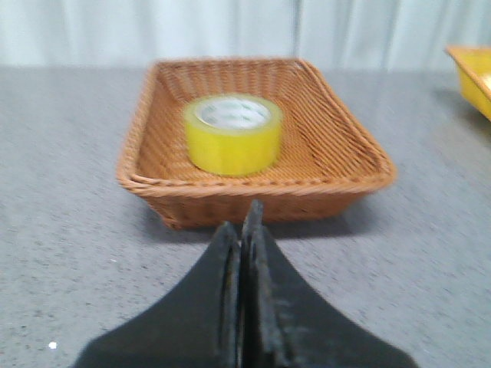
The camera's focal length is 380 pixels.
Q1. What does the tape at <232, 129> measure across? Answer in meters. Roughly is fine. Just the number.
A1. 0.10

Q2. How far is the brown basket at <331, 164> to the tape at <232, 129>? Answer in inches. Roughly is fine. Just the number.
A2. 5

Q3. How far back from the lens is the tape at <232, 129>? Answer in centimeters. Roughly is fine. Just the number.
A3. 39

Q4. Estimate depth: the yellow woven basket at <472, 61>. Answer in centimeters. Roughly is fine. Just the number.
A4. 62

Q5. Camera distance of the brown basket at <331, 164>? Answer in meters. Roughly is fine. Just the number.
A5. 0.41

